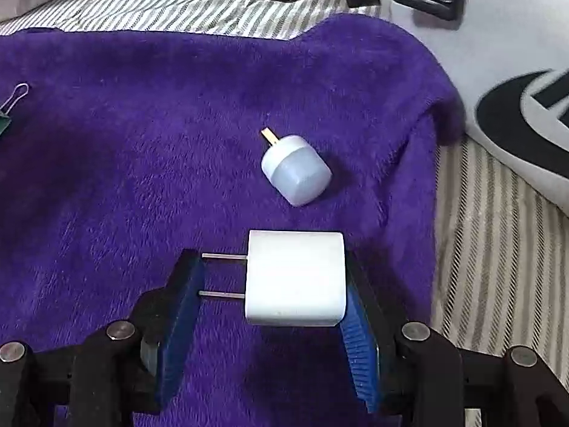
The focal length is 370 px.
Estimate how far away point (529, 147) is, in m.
0.139
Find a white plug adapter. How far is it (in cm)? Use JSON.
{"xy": [296, 278], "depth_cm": 10.0}
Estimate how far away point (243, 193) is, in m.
0.166
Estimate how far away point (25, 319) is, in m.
0.134
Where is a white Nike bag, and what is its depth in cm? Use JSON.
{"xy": [565, 43], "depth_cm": 10.4}
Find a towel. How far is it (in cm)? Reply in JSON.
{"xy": [140, 147], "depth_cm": 18.5}
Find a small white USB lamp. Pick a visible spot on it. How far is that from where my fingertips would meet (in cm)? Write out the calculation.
Where the fingertips would meet: at (272, 267), depth ~ 12.9 cm
Small white USB lamp: at (296, 171), depth ~ 14.8 cm
Forward = object depth - fingertip depth = 14.8 - 12.9 = 1.9 cm
Right of the fingertips ~ 1.0 cm
Down from the fingertips ~ -3.4 cm
Total distance = sqrt(forward**2 + right**2 + down**2) = sqrt(1.9**2 + 1.0**2 + (-3.4)**2) = 4.0 cm
